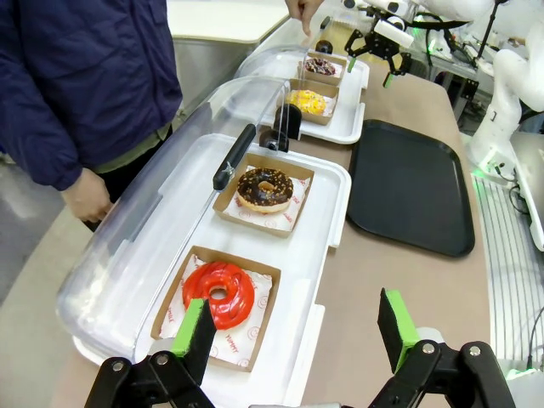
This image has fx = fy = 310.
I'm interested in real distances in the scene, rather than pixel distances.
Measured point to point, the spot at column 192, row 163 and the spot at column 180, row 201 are nine centimetres apart.
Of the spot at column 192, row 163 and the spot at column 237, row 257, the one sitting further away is the spot at column 192, row 163.
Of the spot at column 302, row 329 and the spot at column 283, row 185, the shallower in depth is the spot at column 302, row 329.
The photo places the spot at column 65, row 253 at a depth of one hundred twenty-six centimetres.
